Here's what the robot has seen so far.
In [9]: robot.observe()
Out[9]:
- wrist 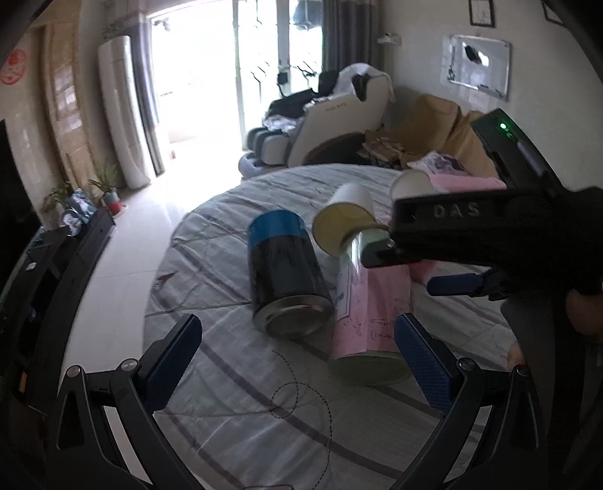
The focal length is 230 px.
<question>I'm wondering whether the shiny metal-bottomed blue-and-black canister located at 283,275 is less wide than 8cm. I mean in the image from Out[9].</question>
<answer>Yep</answer>
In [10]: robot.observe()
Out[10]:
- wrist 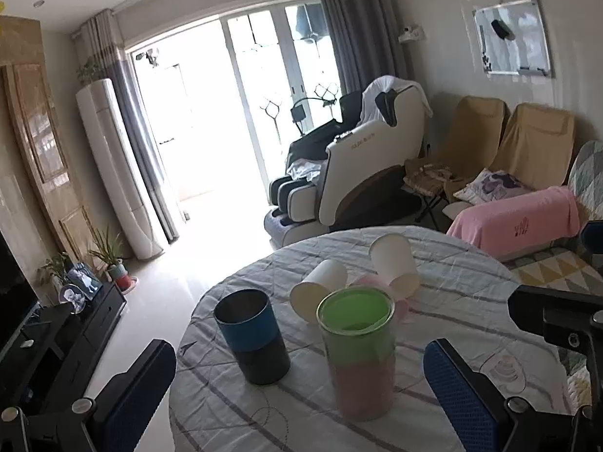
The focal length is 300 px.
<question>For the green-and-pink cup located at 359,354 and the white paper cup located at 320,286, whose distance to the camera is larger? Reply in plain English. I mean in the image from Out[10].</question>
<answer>That's the white paper cup.</answer>
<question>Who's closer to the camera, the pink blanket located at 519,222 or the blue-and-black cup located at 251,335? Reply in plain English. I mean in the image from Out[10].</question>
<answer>Pretty sure it's the blue-and-black cup.</answer>
